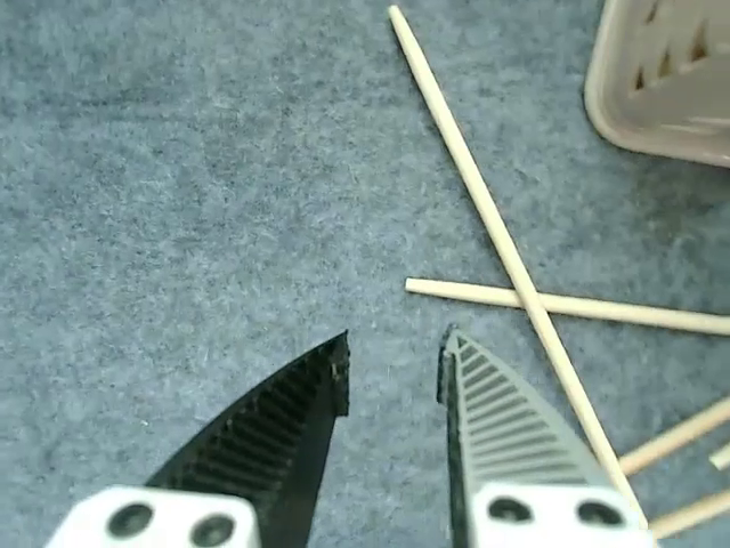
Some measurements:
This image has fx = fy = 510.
Prompt: camera to the surface at (363, 193) distance pls
(Unit: centimetres) Just the number.
Response: 18.1

Prompt: Out of the surface at (616, 289) and the surface at (658, 27), which is closer in?
Response: surface at (658, 27)

Prompt: depth of the surface at (35, 231)
(Unit: centimetres) Just the number.
Response: 19.5

